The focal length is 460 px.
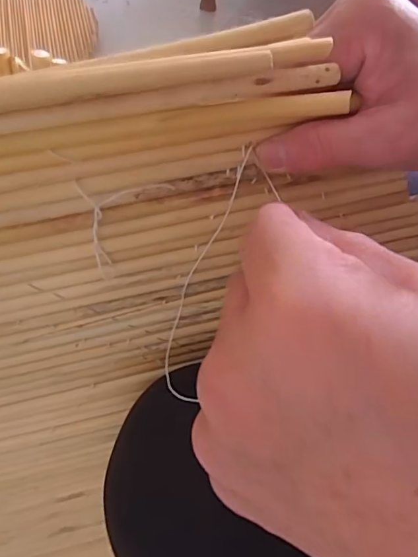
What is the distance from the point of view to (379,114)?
170mm

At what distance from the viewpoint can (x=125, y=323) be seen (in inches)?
9.66

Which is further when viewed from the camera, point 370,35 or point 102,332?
point 102,332

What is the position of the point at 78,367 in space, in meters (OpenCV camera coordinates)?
(-0.072, 0.047, 0.261)

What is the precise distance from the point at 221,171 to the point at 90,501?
284mm

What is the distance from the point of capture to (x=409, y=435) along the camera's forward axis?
0.313 feet

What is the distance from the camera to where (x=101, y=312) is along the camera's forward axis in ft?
0.773

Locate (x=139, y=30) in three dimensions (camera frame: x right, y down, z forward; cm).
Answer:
(-16.1, -57.6, 98.8)

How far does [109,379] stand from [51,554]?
218 millimetres

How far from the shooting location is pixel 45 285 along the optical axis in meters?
0.216

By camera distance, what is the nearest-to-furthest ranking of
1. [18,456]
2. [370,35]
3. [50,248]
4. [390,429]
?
[390,429]
[370,35]
[50,248]
[18,456]

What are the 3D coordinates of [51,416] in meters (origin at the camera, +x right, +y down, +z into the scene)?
(-0.093, 0.079, 0.284)

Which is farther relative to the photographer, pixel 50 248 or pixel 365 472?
pixel 50 248

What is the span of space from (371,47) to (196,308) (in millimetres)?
150

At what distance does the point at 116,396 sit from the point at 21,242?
124 mm

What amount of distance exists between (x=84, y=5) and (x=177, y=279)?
1.000 m

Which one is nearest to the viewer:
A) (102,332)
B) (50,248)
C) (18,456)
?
(50,248)

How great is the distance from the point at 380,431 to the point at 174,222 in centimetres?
13.4

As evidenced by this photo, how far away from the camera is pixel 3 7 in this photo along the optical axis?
3.132ft

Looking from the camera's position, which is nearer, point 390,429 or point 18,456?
point 390,429

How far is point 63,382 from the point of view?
26.7cm

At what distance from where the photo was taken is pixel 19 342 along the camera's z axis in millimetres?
237

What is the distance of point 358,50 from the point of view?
0.541ft
